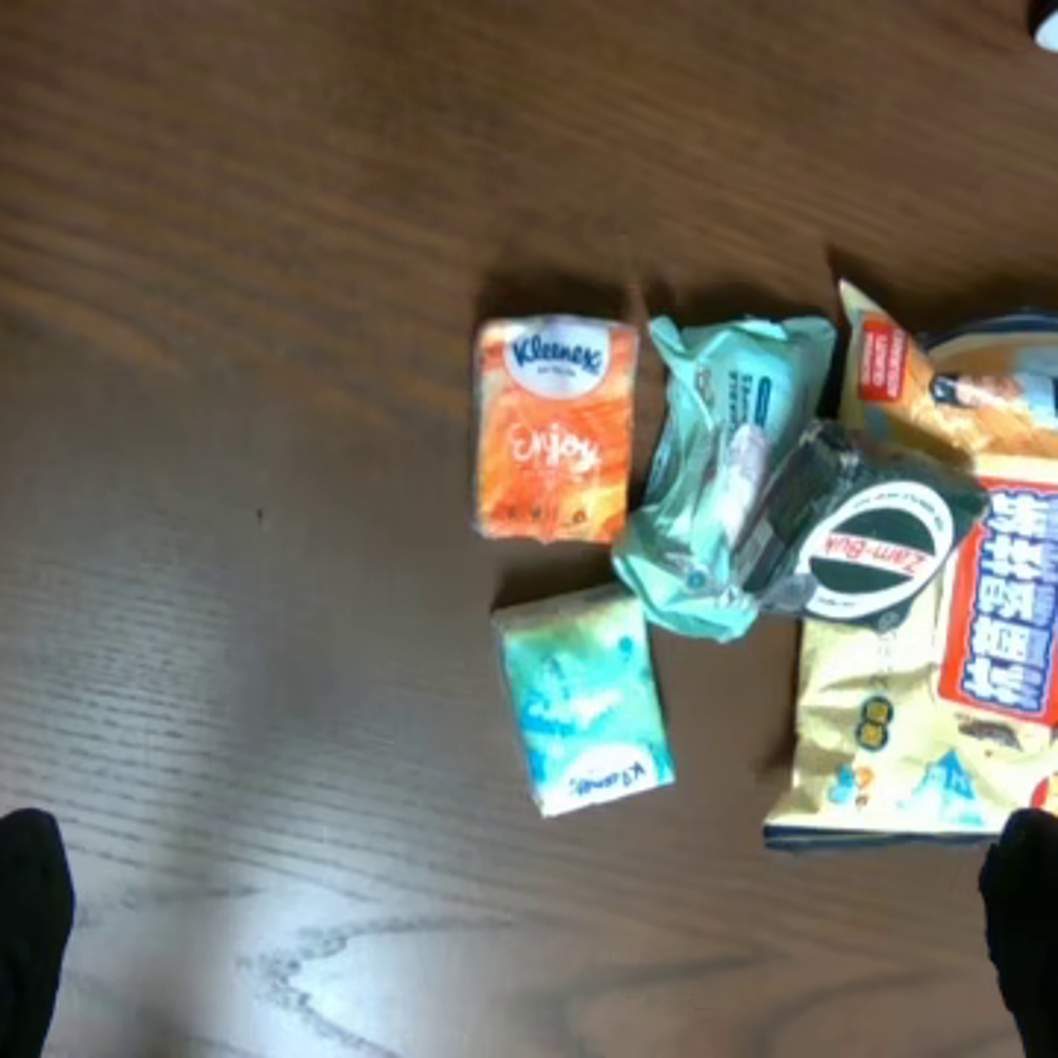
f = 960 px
<question>Any idea how wide the orange packet @ 553,357 is? (in millimeters)</question>
<answer>About 50 mm.</answer>
<question>What's the range from the camera to the teal packet @ 750,365? (in millimeters)</question>
<answer>About 326 mm.</answer>
<question>Could you work out the distance between the orange packet @ 553,357 and the teal packet @ 750,365? (in millimeters)</question>
<answer>About 69 mm.</answer>
<question>From this vantage point, how far off is the orange packet @ 553,357? (in millimeters)</question>
<answer>About 314 mm.</answer>
<question>What length does the orange packet @ 553,357 have? (in millimeters)</question>
<answer>About 75 mm.</answer>
